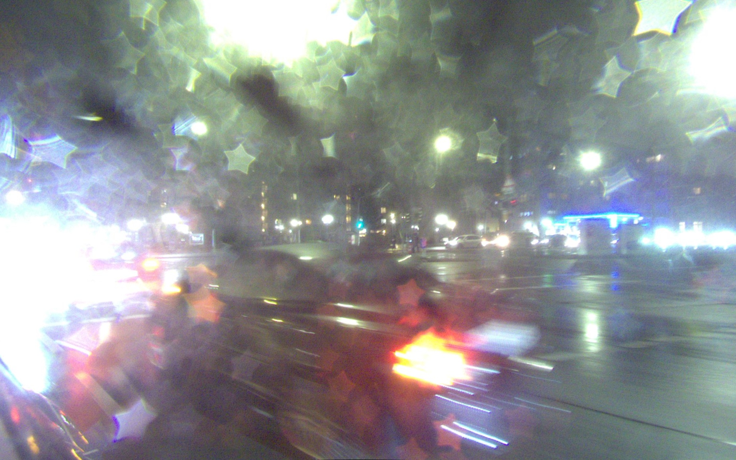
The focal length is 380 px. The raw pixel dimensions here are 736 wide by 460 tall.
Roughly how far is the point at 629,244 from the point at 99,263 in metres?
25.2

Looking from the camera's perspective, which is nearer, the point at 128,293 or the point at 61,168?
the point at 128,293

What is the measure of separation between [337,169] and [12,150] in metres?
51.3

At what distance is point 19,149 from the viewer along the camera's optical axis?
31.3m

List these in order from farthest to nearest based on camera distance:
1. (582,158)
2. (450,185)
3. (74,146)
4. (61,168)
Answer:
(582,158) → (450,185) → (61,168) → (74,146)

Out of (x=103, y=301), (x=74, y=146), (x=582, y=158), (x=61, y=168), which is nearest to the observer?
(x=103, y=301)

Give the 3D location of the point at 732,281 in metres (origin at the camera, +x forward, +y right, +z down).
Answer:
(11.61, 11.24, 1.57)

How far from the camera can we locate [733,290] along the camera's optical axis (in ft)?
32.2

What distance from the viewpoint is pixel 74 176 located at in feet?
140

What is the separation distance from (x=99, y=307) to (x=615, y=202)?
92387mm

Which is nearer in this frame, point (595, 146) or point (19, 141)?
point (19, 141)

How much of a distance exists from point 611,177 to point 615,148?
5.82 meters

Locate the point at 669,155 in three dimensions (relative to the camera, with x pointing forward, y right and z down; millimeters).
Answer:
(79739, 64119, -14822)

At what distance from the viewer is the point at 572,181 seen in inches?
2934

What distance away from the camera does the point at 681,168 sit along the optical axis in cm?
7811

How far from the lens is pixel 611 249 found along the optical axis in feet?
70.9

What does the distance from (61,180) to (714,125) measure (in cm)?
5051

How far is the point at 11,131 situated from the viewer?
18666 millimetres

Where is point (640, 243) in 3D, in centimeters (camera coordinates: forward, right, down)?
(2238, 1629, 84)

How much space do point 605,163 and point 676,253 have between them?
2586 inches

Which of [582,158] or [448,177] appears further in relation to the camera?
[582,158]

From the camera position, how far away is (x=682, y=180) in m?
78.2

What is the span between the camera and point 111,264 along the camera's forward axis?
7.48 m
